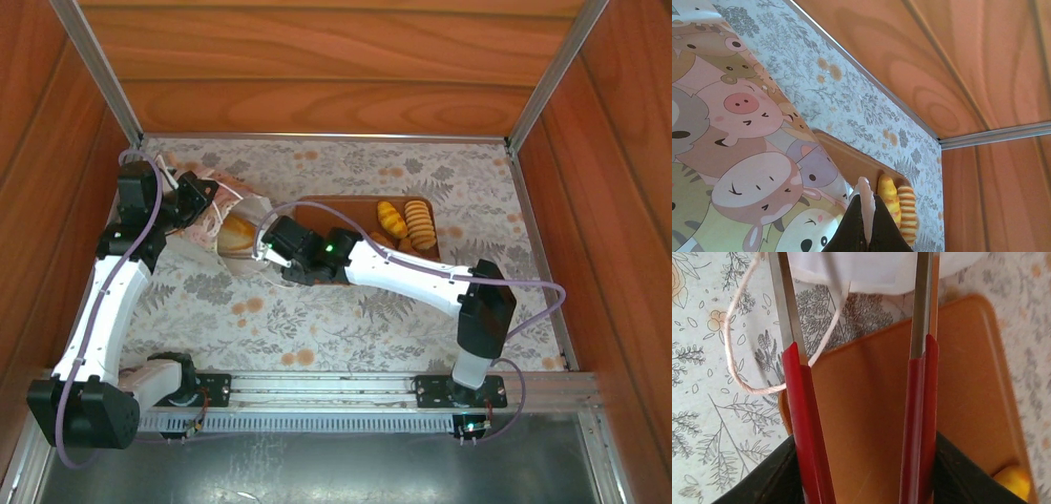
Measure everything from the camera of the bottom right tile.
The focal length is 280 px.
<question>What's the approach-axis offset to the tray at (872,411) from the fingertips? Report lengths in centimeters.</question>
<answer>~14.4 centimeters.</answer>
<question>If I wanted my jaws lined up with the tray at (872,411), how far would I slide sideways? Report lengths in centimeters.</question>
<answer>1.1 centimeters to the right.</answer>
